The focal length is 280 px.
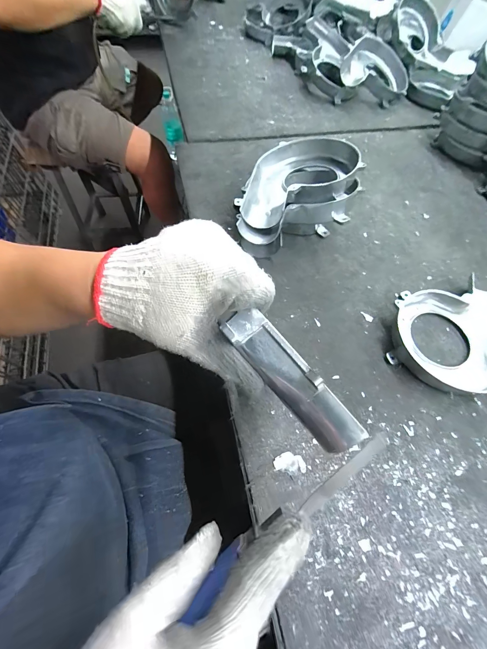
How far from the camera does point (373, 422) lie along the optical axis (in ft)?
1.056

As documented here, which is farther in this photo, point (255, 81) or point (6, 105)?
point (6, 105)

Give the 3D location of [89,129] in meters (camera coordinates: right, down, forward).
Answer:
(-0.410, -0.520, 0.741)

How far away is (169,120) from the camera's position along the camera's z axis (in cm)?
145.4

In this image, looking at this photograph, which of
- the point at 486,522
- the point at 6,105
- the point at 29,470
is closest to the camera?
the point at 29,470

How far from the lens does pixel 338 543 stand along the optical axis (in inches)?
10.50

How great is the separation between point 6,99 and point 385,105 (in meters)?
0.978

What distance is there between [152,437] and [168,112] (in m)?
1.644

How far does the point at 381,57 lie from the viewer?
64.9cm

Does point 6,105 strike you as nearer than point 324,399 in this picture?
No

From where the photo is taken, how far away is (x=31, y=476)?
217 millimetres

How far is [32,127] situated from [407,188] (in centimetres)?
93.9

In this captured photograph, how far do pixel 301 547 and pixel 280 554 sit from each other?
0.045ft

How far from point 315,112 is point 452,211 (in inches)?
14.54

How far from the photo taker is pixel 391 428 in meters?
0.319

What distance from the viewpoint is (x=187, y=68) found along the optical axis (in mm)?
698

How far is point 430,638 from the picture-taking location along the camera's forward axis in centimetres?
23.9

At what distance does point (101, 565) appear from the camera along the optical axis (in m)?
0.248

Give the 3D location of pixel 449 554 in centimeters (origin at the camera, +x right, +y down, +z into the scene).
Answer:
(19.8, 22.1, 26.8)

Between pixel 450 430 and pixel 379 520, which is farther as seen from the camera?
pixel 450 430

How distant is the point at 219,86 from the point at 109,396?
710 millimetres

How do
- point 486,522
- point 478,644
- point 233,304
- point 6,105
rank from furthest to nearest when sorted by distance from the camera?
point 6,105, point 486,522, point 478,644, point 233,304

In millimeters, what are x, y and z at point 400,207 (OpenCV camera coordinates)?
(285, -212, 505)
